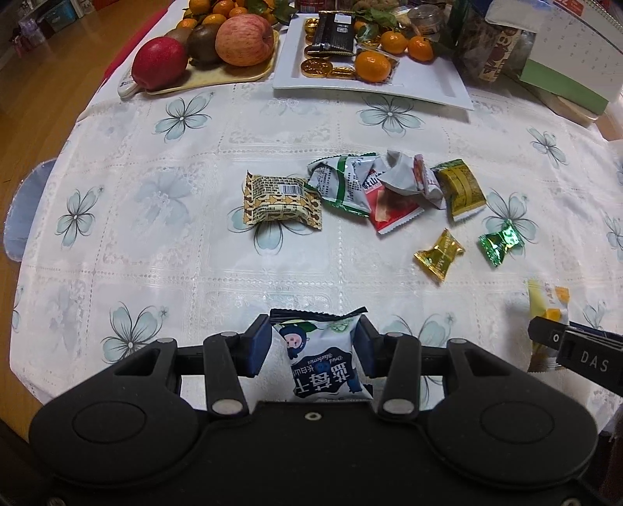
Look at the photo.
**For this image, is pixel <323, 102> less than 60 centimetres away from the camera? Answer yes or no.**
yes

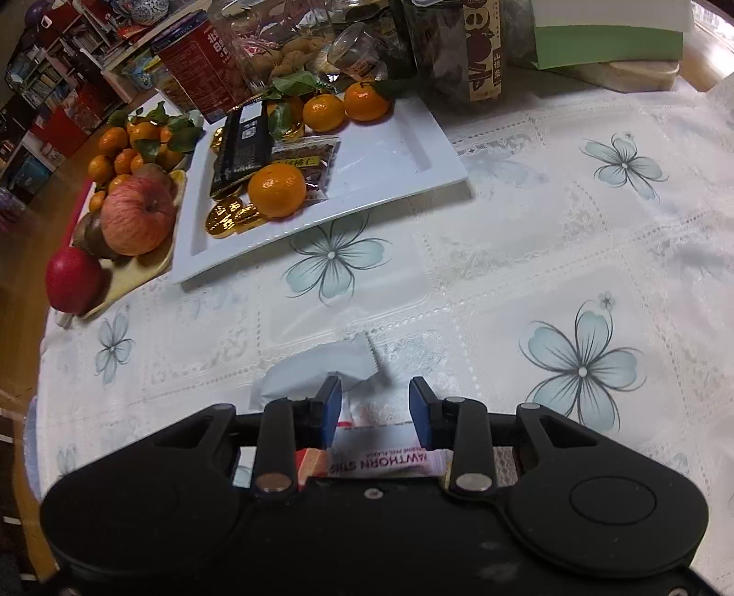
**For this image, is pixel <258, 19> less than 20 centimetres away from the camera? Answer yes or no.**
no

